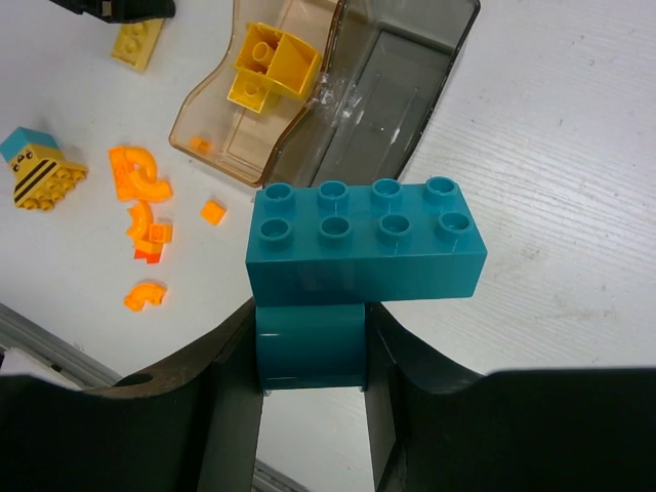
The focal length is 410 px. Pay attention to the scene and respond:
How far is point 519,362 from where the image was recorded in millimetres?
298

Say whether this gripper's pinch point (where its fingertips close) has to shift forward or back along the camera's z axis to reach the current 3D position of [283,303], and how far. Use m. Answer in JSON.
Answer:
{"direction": "back", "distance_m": 0.030}

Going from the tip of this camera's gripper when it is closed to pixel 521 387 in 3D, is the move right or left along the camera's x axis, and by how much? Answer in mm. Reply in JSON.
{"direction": "right", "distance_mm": 21}

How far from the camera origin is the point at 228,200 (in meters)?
0.349

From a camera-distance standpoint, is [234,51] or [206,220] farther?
[206,220]

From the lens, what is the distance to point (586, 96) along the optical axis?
0.918 ft

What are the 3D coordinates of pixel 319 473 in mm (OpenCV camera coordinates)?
(-9, 190, 340)

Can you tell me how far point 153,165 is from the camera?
0.363m

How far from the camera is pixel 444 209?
0.125 metres

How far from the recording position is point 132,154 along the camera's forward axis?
14.27 inches

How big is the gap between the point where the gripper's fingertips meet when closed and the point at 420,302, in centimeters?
18.2

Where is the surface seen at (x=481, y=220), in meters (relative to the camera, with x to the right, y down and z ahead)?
(0.112, -0.021, 0.301)

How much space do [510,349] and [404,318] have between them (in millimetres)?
81

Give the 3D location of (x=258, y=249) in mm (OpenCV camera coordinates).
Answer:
(-19, 0, 111)

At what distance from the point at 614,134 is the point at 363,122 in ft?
0.580

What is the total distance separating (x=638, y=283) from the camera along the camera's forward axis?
27.7cm

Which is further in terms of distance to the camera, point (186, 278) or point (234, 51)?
point (186, 278)

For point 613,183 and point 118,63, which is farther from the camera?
point 118,63

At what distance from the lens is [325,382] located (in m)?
0.118

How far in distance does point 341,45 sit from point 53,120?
0.301m

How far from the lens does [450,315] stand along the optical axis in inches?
12.15

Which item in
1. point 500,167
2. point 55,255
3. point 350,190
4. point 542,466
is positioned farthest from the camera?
point 55,255

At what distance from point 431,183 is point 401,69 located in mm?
215

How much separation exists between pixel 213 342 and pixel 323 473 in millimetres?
294

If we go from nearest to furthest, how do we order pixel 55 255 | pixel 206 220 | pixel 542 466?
pixel 542 466
pixel 206 220
pixel 55 255

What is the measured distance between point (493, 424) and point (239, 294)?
12.98 inches

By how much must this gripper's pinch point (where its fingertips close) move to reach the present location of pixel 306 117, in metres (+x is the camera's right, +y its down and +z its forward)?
(-0.011, -0.111, 0.133)
